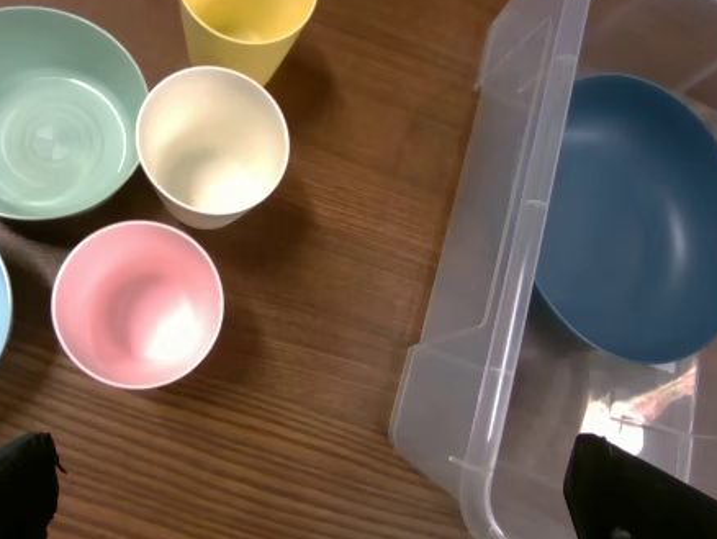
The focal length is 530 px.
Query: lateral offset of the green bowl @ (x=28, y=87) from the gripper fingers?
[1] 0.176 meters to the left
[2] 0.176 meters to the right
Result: 1
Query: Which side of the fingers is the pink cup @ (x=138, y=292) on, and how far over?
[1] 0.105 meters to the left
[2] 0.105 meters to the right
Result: 1
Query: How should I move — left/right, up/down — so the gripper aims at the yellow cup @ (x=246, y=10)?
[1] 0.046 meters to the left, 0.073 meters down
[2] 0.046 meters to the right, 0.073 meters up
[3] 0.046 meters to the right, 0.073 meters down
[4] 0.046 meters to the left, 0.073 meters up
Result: 4
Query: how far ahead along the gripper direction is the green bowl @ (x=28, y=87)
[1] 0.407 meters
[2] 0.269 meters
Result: 2
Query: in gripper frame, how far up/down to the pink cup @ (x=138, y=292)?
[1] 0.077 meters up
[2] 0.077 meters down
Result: 2
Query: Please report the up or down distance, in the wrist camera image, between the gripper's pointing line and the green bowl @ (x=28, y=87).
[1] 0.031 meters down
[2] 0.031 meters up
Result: 2
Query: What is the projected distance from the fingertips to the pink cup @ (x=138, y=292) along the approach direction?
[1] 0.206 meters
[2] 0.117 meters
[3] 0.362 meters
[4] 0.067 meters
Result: 1
